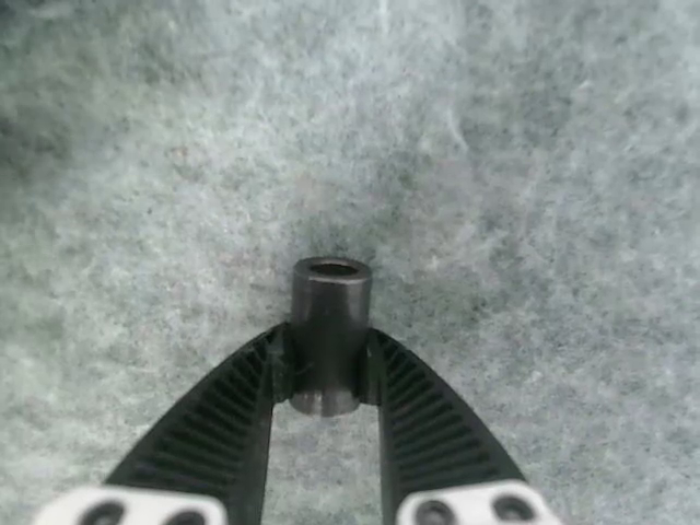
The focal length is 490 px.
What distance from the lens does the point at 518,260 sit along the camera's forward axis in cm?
12.6

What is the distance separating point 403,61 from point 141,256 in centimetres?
8.1

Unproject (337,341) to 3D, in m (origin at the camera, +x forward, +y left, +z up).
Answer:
(0.113, 0.005, -0.018)

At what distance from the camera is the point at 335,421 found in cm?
13.5

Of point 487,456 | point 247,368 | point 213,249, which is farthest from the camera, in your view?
point 213,249

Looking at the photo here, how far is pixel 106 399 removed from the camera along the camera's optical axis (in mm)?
134

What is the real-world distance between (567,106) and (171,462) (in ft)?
0.370

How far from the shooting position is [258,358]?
0.109 metres

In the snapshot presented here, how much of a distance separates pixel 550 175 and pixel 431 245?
3.4 cm

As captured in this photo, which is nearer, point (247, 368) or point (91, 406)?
point (247, 368)

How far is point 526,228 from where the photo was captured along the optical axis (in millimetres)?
124

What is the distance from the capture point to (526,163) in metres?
0.121

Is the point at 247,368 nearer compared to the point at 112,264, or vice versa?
the point at 247,368

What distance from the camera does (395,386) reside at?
4.12 inches

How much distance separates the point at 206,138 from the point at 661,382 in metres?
0.136

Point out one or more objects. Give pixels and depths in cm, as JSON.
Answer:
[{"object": "short dark cylindrical metal sleeve", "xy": [329, 329], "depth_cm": 11.2}]

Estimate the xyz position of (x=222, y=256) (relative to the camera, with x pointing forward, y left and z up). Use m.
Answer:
(0.126, 0.035, 0.002)

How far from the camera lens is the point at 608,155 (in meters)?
0.121
